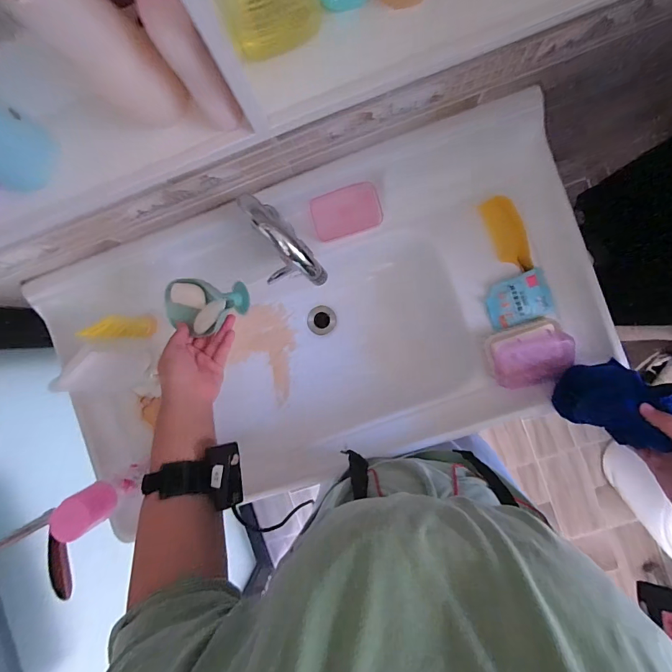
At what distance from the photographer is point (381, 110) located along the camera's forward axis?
49.3 cm

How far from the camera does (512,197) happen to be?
610mm

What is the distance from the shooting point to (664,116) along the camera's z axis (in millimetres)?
704

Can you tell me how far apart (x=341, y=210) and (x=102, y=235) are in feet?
1.238

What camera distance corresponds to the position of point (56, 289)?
2.069 ft

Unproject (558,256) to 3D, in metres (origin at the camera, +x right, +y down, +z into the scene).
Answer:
(0.358, -0.127, 0.596)

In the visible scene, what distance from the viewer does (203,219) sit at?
60.3 cm

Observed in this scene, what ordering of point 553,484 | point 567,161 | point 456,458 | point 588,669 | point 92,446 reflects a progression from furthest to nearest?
point 553,484, point 567,161, point 92,446, point 456,458, point 588,669

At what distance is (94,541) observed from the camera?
67.5 cm

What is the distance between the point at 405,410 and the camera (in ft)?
2.365

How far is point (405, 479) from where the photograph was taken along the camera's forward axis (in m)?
0.458

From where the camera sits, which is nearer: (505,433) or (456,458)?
(456,458)

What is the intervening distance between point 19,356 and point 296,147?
0.633m

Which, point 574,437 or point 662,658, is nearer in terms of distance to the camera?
point 662,658

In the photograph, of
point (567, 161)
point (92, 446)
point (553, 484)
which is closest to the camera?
point (92, 446)

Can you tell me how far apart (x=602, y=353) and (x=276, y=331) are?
56.9 centimetres

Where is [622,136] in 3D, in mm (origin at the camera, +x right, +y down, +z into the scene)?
(605, -421, 784)

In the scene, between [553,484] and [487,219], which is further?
[553,484]

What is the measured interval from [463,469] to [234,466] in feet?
0.996

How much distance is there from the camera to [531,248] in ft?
2.000

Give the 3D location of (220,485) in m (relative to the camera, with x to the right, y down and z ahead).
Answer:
(-0.129, 0.167, 0.413)

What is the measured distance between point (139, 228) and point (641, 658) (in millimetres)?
682

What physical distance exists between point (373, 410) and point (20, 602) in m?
0.642
